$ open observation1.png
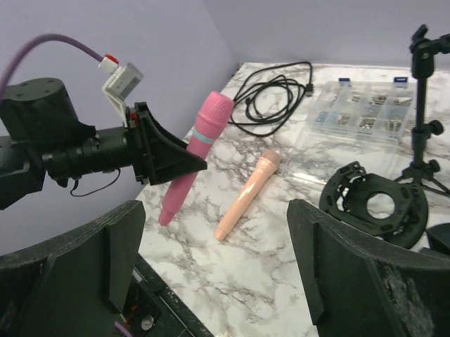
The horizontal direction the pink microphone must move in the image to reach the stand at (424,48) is right.
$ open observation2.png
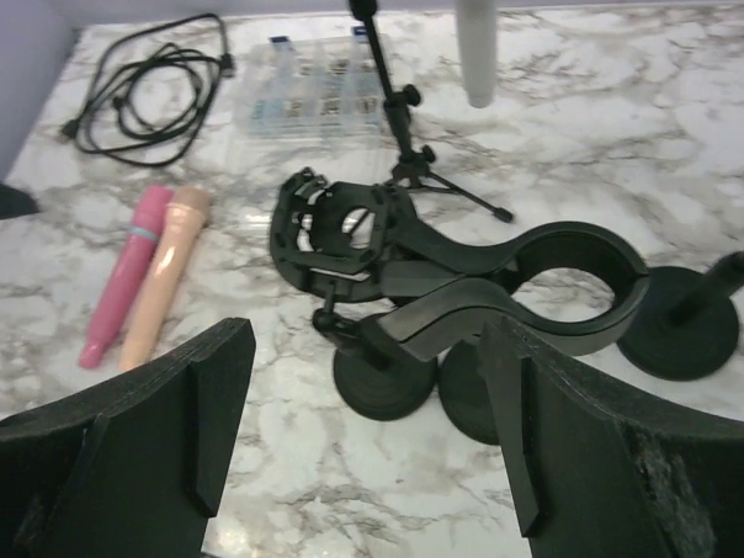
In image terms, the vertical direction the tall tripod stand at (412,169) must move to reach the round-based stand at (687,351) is down.
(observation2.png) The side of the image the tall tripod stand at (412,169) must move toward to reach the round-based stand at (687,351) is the right.
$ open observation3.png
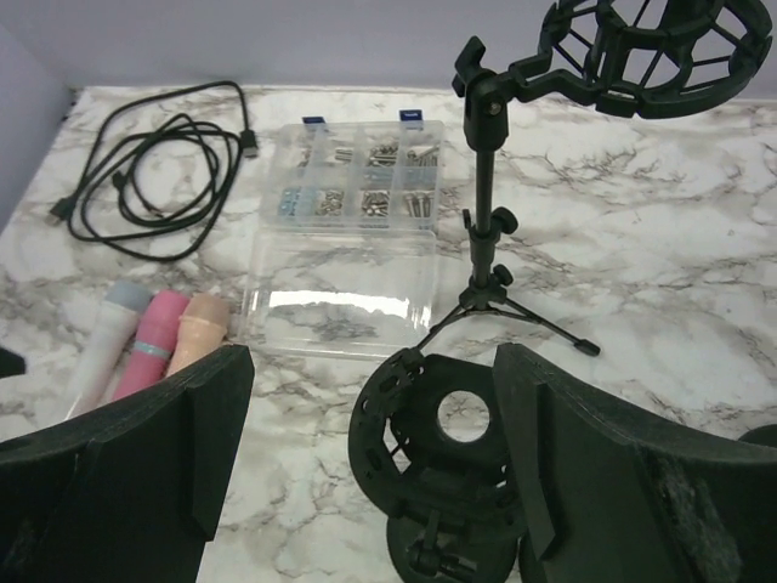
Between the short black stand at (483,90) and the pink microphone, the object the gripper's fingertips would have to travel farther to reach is the pink microphone.
